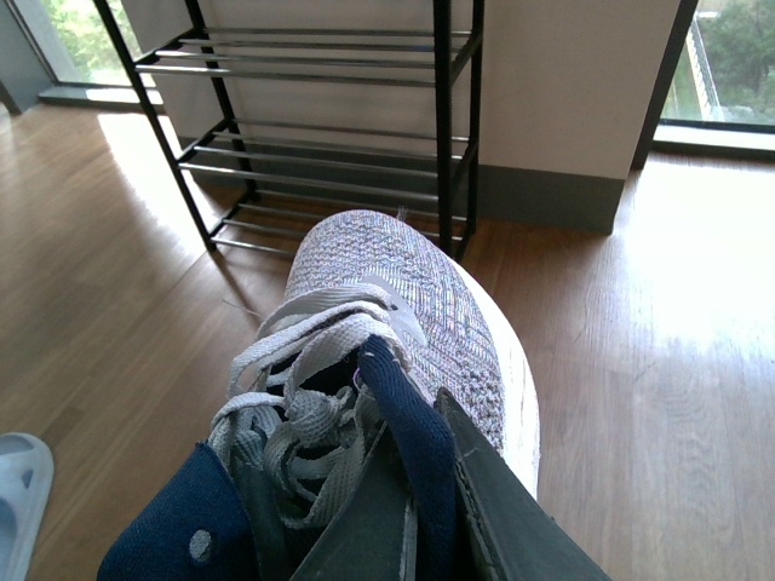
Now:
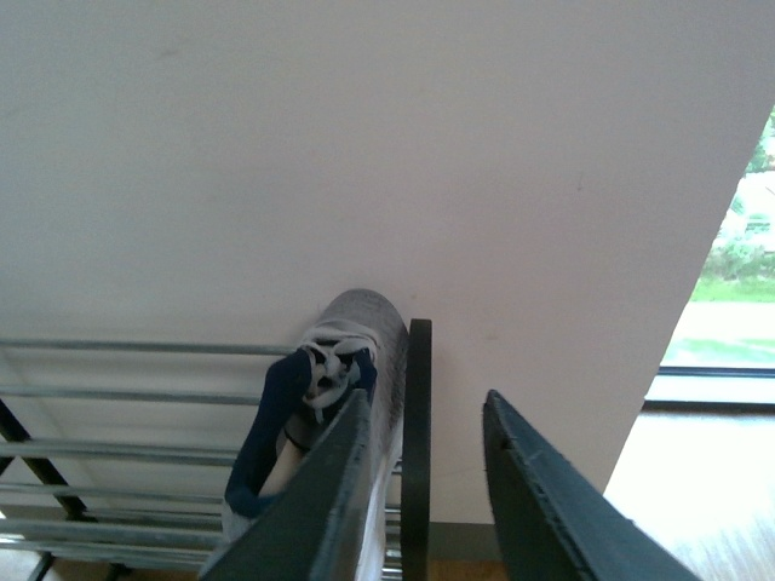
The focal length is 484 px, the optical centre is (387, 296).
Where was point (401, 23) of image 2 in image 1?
out of view
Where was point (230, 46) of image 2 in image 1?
out of view
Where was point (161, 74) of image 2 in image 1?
out of view
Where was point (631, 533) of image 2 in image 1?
on the gripper
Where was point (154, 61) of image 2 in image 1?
out of view
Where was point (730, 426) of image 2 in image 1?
out of view
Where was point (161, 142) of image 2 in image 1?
out of view
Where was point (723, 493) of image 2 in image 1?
out of view
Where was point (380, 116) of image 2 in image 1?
out of view
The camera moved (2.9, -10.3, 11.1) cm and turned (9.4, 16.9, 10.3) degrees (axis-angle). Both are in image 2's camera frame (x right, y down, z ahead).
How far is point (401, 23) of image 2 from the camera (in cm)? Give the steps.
Same point in image 1: out of view, so can't triangulate
Depth by eye ≈ 31.6 cm
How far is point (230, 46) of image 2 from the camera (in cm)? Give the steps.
Same point in image 1: out of view, so can't triangulate
Depth by eye ≈ 32.9 cm
